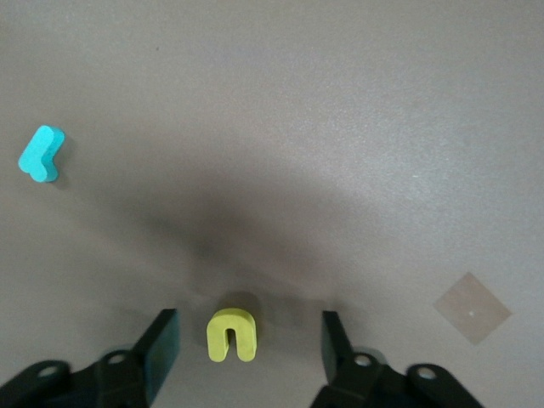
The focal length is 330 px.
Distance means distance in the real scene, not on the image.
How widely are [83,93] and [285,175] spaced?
0.111m

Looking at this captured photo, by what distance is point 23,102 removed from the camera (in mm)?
168

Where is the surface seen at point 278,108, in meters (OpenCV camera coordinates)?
(0.002, -0.047, 0.160)

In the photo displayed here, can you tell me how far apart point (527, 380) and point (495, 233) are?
0.248 feet

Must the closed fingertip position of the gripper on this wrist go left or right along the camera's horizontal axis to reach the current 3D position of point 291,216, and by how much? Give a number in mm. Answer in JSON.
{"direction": "right", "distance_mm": 19}

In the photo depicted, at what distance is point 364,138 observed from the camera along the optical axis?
15.8 centimetres

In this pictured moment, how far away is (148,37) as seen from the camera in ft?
0.530

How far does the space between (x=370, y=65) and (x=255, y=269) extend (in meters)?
0.114

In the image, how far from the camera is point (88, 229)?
0.172 meters

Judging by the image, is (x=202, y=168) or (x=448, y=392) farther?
(x=202, y=168)

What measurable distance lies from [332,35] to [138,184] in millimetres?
120

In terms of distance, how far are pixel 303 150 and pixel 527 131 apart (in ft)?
0.346

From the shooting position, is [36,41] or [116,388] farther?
[36,41]

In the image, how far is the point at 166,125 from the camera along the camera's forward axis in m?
0.164

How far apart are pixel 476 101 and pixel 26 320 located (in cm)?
25.8

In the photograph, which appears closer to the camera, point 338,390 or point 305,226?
point 338,390

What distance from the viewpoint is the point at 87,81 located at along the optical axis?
165 mm

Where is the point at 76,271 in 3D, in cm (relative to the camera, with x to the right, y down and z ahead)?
(-10.6, 3.5, 17.4)

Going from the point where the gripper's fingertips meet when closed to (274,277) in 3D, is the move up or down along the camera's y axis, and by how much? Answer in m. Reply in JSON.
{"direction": "up", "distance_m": 0.023}

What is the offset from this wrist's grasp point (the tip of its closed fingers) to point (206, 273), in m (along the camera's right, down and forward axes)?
(-0.024, -0.025, 0.005)

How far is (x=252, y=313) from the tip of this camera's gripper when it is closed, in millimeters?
7

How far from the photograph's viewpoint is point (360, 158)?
0.159m

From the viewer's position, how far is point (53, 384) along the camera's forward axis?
0.322 ft

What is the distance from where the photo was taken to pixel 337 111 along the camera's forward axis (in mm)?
158

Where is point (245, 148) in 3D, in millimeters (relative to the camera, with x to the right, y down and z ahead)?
(-14, -28, 163)
